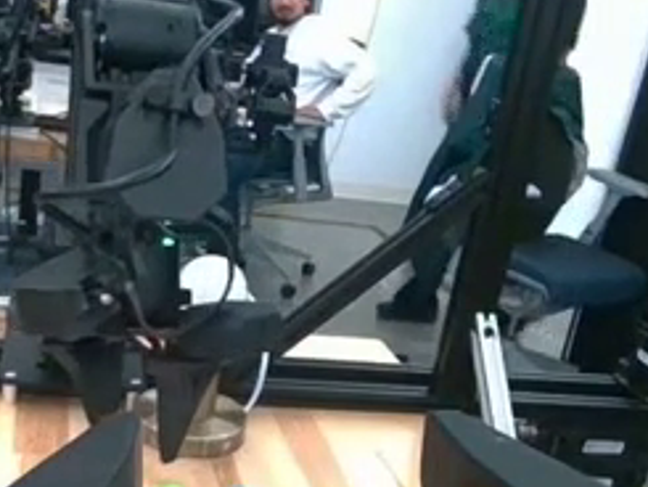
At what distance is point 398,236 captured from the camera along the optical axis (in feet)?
2.54

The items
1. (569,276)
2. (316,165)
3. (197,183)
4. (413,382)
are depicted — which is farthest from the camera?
(316,165)

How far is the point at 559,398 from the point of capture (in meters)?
0.88

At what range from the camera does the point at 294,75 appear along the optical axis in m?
2.55

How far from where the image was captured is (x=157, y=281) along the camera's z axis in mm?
487

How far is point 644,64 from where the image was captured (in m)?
3.06

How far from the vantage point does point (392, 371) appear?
2.817ft

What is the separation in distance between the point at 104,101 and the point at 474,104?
7.829ft

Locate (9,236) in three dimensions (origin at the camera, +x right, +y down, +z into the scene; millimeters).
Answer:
(-1130, -26, 2967)

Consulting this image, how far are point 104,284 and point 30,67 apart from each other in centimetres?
158.3

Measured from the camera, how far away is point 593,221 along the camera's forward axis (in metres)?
3.06

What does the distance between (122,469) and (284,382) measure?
28.35 inches

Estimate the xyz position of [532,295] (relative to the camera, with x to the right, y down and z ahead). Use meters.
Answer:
(0.610, 0.158, 2.647)

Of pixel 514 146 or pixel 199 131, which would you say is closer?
pixel 199 131

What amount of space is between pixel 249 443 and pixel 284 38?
2047 mm

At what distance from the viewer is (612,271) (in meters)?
2.71

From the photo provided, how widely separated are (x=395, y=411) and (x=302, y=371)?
0.312ft

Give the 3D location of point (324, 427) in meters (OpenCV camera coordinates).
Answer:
(-0.002, 0.163, 0.758)

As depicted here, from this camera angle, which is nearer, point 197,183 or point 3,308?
point 197,183

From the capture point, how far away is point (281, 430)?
29.18 inches

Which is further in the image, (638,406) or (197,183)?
(638,406)

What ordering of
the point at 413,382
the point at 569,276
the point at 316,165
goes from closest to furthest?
the point at 413,382 < the point at 569,276 < the point at 316,165

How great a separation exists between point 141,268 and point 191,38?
138 mm
